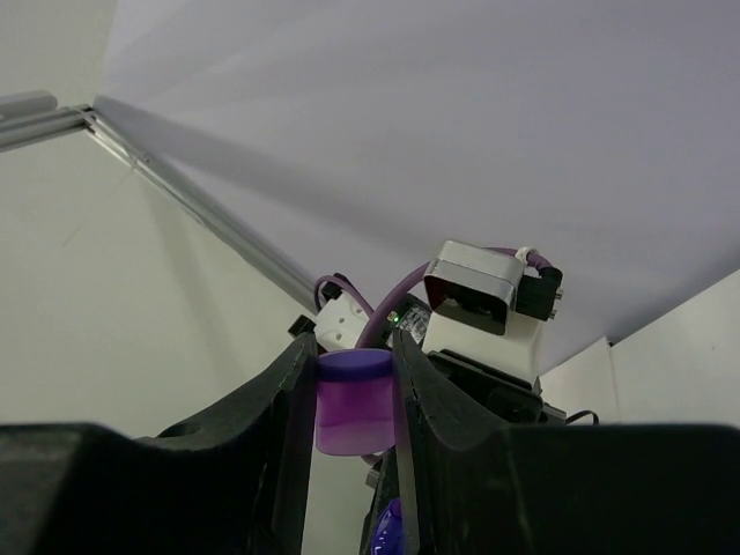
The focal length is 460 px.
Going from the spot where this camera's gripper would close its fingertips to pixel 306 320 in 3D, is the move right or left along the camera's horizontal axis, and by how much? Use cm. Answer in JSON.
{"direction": "left", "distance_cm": 6.8}

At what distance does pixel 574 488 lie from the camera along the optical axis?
0.100ft

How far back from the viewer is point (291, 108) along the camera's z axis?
0.668 metres

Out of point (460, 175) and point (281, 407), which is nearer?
point (281, 407)

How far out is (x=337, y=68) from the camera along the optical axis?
24.26 inches

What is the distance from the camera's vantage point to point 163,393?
1065mm

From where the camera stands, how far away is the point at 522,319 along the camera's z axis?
22.5 centimetres

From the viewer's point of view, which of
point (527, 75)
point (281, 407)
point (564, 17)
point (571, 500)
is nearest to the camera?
point (571, 500)

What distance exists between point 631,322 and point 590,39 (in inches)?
15.64

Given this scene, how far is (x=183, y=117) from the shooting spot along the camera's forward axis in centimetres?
74.2

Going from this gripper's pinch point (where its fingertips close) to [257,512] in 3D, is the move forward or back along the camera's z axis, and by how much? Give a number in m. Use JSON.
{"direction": "back", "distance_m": 0.083}

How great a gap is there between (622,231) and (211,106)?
635mm

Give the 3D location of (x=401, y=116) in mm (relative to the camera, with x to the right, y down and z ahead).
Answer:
(40, -225, 624)

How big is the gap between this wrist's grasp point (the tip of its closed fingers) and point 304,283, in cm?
68.1

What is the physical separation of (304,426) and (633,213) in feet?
2.040

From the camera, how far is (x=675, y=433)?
0.033 meters

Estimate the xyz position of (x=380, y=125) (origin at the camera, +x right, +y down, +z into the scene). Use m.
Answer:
(0.012, -0.218, 0.640)

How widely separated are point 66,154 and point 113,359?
45.6 cm

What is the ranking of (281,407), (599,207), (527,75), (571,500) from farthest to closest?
(599,207) → (527,75) → (281,407) → (571,500)

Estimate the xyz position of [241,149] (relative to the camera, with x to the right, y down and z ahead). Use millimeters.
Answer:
(-212, -212, 738)

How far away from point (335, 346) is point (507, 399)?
0.960 ft

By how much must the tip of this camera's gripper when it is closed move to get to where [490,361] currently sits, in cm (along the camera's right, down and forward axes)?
(6.6, 2.2, 8.5)

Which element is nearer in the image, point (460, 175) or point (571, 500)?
point (571, 500)

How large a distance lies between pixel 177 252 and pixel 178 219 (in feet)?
0.248

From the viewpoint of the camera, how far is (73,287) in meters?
0.934

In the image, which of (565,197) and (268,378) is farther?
(565,197)

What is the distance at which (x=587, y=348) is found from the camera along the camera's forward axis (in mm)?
714
